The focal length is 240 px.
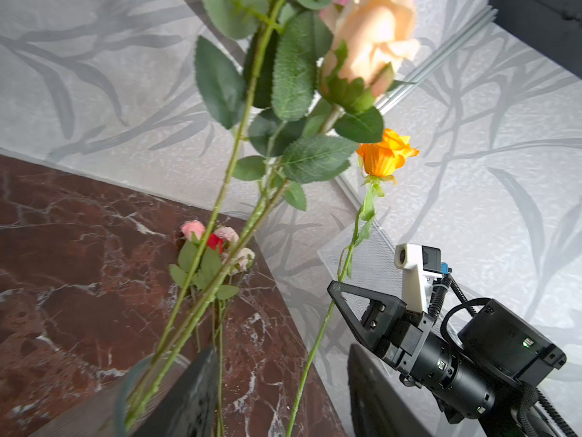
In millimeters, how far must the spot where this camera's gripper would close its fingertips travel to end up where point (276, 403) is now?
542

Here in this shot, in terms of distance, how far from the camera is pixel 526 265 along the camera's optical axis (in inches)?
24.13

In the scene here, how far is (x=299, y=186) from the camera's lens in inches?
7.28

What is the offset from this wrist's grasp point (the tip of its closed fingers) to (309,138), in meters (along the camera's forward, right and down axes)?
(0.059, 0.015, -0.097)

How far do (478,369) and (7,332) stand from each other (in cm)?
53.5

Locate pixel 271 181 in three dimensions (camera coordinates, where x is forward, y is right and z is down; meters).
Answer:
(0.177, -0.015, -0.025)

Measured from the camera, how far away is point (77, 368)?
0.30 m

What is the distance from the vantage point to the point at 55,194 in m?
0.39

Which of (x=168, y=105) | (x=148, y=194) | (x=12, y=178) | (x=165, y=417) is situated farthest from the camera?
(x=148, y=194)

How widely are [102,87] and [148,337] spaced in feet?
1.29

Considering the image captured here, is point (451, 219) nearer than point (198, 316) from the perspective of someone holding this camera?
No

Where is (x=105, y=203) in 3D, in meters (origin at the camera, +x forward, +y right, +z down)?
(0.461, -0.361, -0.028)

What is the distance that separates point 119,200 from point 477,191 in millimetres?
875

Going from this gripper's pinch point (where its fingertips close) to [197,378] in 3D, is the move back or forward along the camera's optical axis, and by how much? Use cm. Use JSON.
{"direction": "back", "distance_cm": 2.0}

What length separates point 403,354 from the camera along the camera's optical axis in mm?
261

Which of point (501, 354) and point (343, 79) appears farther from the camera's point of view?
point (501, 354)

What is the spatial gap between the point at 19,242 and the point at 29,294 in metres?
0.07

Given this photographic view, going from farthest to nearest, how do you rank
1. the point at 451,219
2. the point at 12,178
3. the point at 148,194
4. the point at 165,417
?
the point at 451,219
the point at 148,194
the point at 12,178
the point at 165,417

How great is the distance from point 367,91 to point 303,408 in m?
0.67

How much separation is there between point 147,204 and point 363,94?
1.830 feet

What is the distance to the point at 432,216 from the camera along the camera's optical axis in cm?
71.4

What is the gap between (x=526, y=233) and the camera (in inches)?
24.47

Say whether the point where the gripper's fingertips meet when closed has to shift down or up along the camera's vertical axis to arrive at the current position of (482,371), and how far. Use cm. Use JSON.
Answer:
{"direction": "down", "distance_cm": 11.1}

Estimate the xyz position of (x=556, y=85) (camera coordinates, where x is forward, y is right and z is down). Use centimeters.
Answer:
(64.0, 66.5, -31.2)

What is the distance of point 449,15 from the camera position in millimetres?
665

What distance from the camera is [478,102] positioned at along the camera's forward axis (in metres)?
0.71

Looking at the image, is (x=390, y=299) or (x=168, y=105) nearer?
(x=390, y=299)
